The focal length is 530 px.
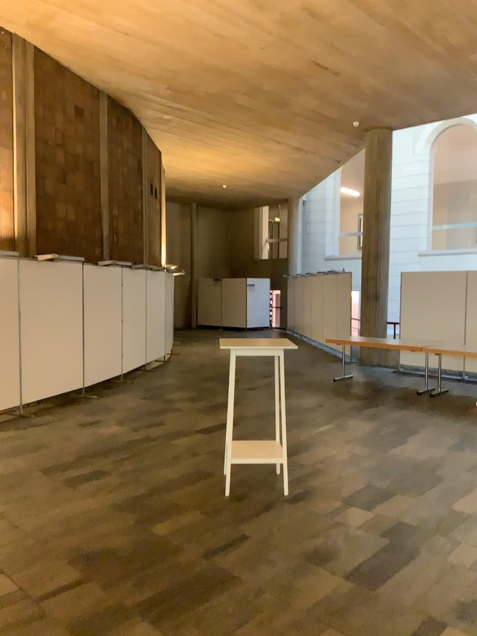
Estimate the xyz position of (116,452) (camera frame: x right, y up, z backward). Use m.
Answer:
(-1.14, -1.33, -4.99)

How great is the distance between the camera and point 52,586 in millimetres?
2836

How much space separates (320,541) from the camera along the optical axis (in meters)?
3.39

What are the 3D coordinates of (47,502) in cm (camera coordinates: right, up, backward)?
(-142, -142, -394)

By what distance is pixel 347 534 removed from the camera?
3494 mm

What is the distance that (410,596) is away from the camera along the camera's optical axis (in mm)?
2805

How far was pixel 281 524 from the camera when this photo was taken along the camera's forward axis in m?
3.63

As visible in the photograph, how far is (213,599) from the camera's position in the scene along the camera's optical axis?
2.75m

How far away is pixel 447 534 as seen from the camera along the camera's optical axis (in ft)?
11.5

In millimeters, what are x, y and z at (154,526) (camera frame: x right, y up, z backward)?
(-563, -1454, -3566)

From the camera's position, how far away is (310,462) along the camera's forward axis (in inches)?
190

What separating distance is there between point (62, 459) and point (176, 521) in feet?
5.42

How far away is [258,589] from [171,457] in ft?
7.13

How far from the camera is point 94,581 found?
9.50 ft
